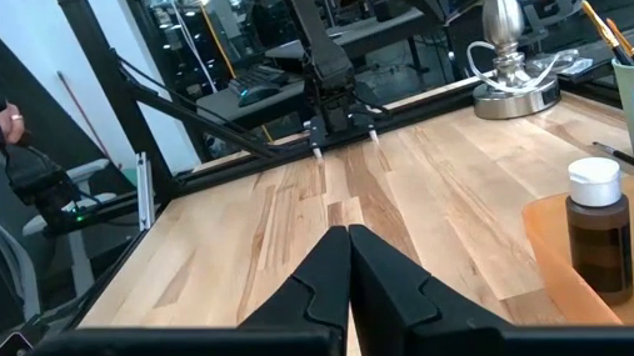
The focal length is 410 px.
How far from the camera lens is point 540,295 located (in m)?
0.304

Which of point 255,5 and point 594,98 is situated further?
point 255,5

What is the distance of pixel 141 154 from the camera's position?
748 millimetres

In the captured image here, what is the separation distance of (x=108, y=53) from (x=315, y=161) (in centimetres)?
39.9

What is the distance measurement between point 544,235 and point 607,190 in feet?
0.198

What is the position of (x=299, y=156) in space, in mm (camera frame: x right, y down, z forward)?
(-33, -41, 771)

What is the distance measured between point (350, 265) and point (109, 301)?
0.523 meters

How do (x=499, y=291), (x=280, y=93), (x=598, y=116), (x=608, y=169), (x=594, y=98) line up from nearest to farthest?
(x=608, y=169) < (x=499, y=291) < (x=598, y=116) < (x=594, y=98) < (x=280, y=93)

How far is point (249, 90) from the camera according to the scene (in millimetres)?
1188

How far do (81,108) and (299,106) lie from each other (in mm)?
2846

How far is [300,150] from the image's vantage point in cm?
77.1

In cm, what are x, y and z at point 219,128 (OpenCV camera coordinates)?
(-18.4, -9.5, 76.3)

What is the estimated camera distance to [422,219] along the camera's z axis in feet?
1.469

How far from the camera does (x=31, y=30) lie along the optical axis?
302.4 centimetres

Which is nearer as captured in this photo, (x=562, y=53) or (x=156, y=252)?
(x=156, y=252)

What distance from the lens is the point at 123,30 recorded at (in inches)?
122.38

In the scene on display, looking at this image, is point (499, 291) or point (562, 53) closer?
point (499, 291)

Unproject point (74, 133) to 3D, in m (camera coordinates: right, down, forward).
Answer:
(-1.742, -0.324, 2.881)

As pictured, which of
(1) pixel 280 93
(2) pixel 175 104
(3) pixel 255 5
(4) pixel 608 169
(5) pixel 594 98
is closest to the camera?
(4) pixel 608 169

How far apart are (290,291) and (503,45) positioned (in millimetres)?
658

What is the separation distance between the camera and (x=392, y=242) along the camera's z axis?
0.427 meters

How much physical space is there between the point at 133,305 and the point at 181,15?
3468 millimetres

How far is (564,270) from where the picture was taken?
0.239m
